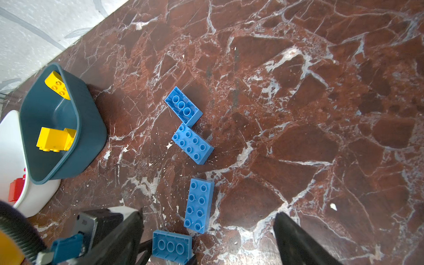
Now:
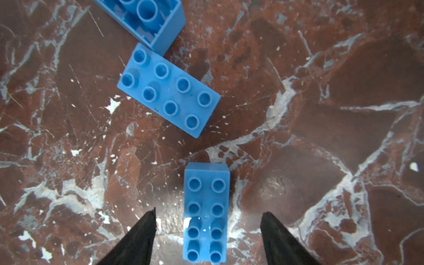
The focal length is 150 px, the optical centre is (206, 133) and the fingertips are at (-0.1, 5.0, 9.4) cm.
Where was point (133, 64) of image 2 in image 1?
[178, 131]
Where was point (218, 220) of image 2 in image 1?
[201, 206]
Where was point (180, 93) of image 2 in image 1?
[193, 143]
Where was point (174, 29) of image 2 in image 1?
[195, 118]
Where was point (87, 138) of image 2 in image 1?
[156, 158]
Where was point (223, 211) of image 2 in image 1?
[204, 201]
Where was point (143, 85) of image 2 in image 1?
[180, 139]
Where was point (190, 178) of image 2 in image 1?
[192, 182]
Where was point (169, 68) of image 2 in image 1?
[191, 133]
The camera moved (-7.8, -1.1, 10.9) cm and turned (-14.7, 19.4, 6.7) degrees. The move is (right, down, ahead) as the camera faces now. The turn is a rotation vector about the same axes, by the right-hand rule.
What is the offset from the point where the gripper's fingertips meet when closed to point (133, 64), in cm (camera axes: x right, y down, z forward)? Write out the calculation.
In image 1: (178, 131)
Lens distortion: small, but non-square pixels can throw off triangulation
Estimated depth ≈ 9.9 cm
Right of the camera ≈ -4.8 cm
Down from the camera ≈ -4.3 cm
From the fingertips = (right, down, depth) − fingertips = (-4.8, -4.3, 9.9) − (-0.1, 5.0, 9.4) = (-4.7, -9.3, 0.5) cm
Between the fingers? no
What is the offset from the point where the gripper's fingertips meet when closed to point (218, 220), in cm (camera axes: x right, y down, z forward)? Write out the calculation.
In image 1: (201, 206)
Lens distortion: small
Corrected for the turn = (201, 206) rotated by (14.7, -19.4, -6.7) degrees = (157, 168)
Shift in x = 157 − 218 = -61 px
Pixels from centre = 157 − 206 = -49 px
Depth = (focal length × move right − pixels from centre × move ahead) / shift = (150 × (-7.8) − (-49) × 10.9) / (-61) = (-1170 − (-534.1)) / (-61) = -635.9 / (-61) = 10.4 cm
Right of the camera ≈ 0.8 cm
Down from the camera ≈ 5.7 cm
From the fingertips = (right, down, depth) − fingertips = (0.8, 5.7, 10.4) − (-0.1, 5.0, 9.4) = (0.9, 0.7, 1.0) cm
Between the fingers? maybe
